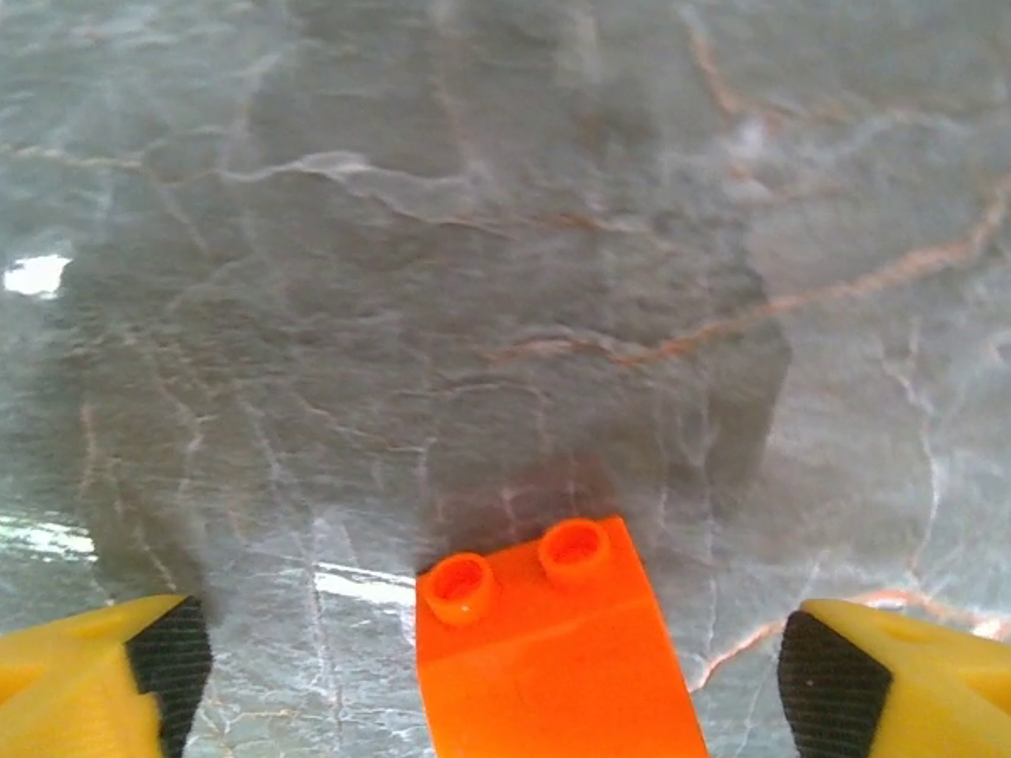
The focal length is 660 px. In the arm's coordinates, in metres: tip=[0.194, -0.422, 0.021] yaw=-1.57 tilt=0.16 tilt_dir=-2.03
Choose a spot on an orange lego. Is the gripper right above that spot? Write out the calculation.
Orange lego: pixel (550, 678)
Going straight down, the gripper lands at: (493, 629)
Offset right in the image ≈ 0.005 m
Offset up in the image ≈ 0.005 m, ignoring height (the point only appears below the landing spot because of the viewpoint)
Image right, in the arm's axes = (cos(yaw), sin(yaw)) = (cos(-1.57), sin(-1.57)) = (0.001, -1.000)
Image up, in the arm's axes = (-sin(yaw), cos(yaw)) = (1.000, 0.001)
Move = offset right · image right + offset up · image up = 0.005 · (0.001, -1.000) + 0.005 · (1.000, 0.001) = (0.005, -0.005) m
New position = tip + move = (0.194, -0.422) + (0.005, -0.005) = (0.199, -0.427) m
Length of the move = √(0.005² + (-0.005)²) = 0.007 m
Lined up (within 0.02 m)? 0.007 < 0.02, so yes
